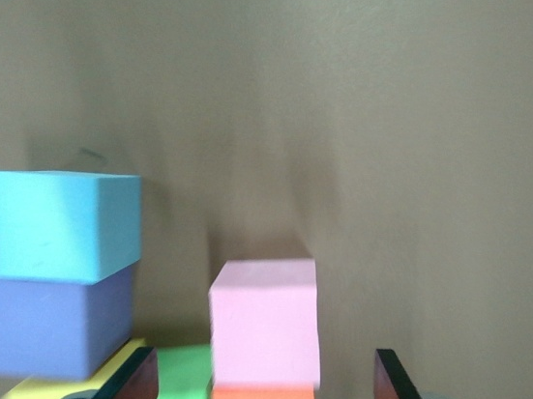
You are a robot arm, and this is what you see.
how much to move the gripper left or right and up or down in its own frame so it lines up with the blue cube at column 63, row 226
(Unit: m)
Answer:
You'd move 0.11 m left and 0.06 m up.
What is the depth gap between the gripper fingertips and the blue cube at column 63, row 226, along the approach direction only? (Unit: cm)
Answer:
Estimated 4 cm.
